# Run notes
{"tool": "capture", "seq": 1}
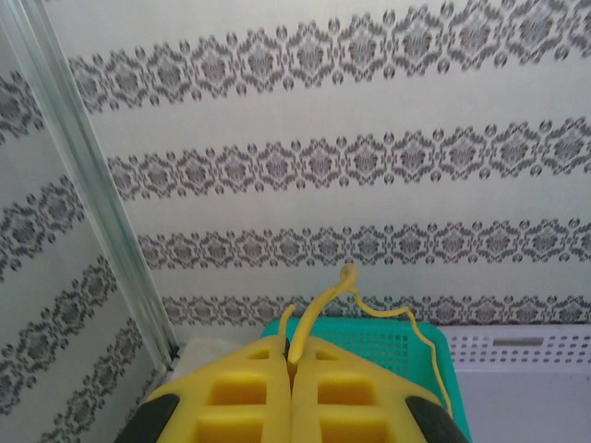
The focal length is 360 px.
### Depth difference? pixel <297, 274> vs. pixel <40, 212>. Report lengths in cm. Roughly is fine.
13

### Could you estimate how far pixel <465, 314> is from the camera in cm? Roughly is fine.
58

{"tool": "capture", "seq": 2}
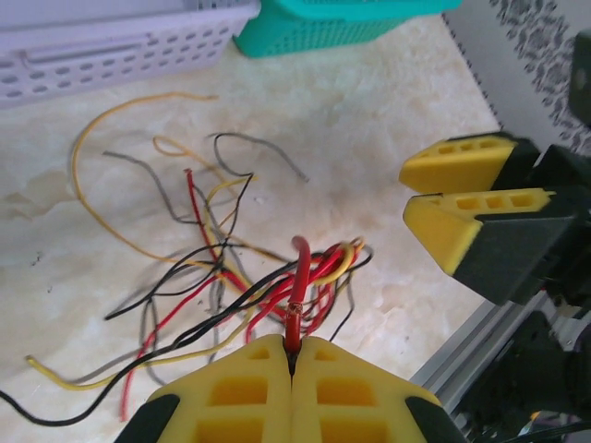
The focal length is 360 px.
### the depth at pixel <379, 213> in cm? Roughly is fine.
38

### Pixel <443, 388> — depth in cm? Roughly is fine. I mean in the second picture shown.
36

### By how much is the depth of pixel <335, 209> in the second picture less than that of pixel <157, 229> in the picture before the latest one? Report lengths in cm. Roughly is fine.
22

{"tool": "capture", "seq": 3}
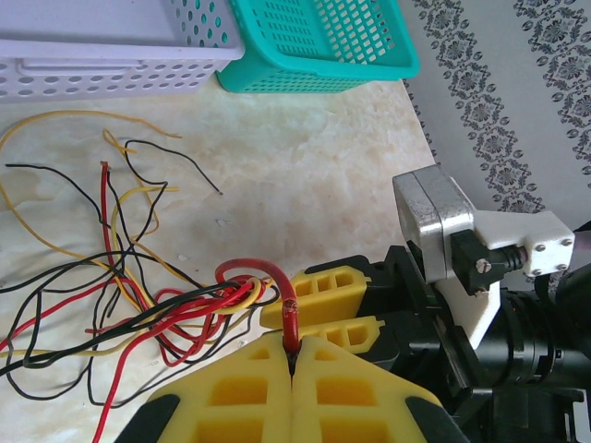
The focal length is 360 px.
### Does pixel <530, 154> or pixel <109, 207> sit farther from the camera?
pixel <530, 154>

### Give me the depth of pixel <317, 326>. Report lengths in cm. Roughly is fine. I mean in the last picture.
19

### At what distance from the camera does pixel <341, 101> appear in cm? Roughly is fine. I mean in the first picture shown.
44

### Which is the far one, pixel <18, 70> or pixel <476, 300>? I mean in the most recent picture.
pixel <18, 70>

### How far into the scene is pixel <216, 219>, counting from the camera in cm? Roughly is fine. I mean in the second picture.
30

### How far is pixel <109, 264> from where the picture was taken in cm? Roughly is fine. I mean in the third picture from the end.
58

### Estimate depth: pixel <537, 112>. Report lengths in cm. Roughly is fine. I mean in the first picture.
42

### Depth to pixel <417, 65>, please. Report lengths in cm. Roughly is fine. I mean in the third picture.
44

